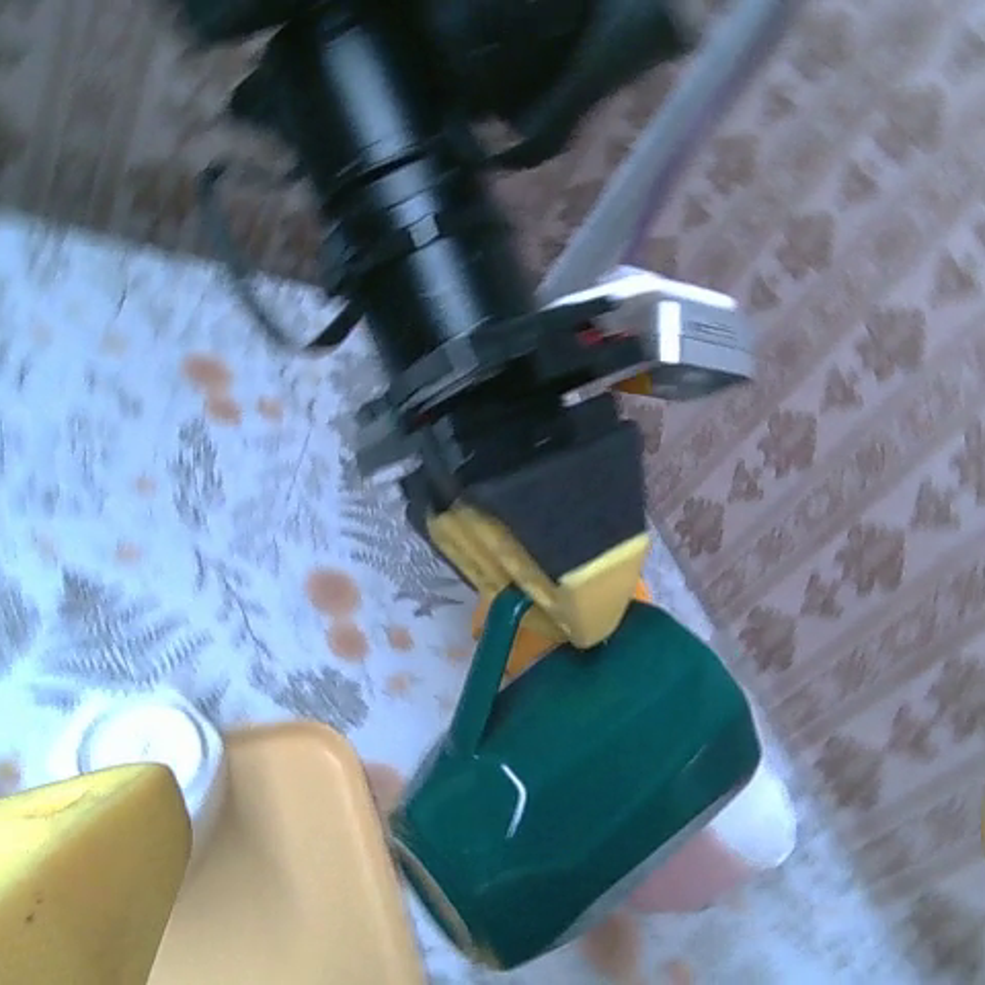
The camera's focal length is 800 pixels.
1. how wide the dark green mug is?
4.6 inches
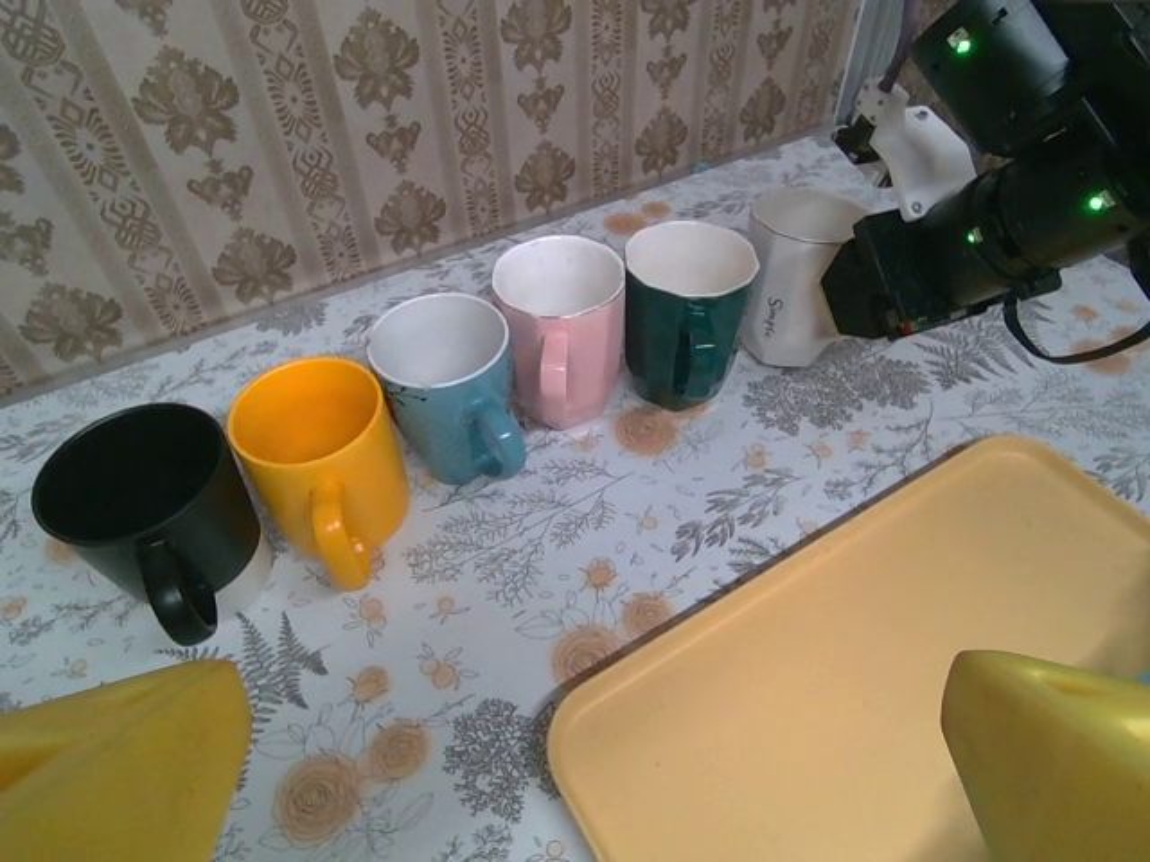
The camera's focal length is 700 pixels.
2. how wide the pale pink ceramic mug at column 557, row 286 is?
2.7 inches
